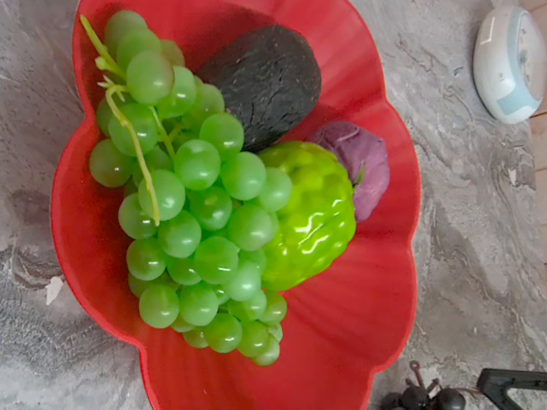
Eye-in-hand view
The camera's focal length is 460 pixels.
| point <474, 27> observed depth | 56.7 centimetres. |
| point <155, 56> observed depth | 17.0 centimetres. |
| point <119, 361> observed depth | 21.4 centimetres. |
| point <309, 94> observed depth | 25.4 centimetres. |
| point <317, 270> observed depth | 23.9 centimetres. |
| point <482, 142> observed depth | 55.1 centimetres. |
